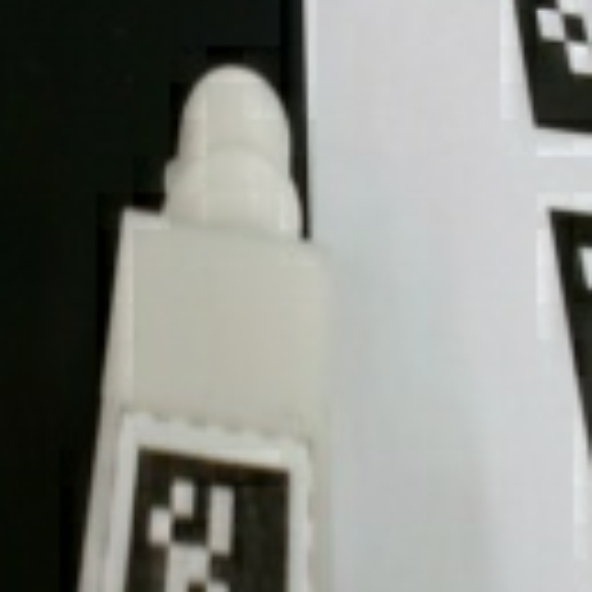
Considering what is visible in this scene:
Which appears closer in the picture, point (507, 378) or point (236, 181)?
point (236, 181)

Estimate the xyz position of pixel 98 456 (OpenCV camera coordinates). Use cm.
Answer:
(-2.5, 1.2, 9.2)

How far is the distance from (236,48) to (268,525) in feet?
0.297

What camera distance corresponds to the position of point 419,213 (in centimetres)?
15.5

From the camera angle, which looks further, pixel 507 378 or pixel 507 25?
pixel 507 25

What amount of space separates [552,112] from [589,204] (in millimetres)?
17

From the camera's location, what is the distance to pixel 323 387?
0.327 feet

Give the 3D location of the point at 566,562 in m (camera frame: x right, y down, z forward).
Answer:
(0.048, 0.027, 0.128)

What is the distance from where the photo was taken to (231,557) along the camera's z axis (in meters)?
0.088

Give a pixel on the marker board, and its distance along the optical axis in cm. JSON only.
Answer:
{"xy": [433, 323], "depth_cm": 14.4}

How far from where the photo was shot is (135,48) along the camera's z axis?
6.38 inches

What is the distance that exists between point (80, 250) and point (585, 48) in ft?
0.405

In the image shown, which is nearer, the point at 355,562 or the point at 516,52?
the point at 355,562

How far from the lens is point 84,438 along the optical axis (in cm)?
12.5

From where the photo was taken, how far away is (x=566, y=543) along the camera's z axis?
12.9 centimetres

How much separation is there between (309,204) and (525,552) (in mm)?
58

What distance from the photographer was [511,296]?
14.9 cm

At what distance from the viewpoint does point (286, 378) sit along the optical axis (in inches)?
3.89
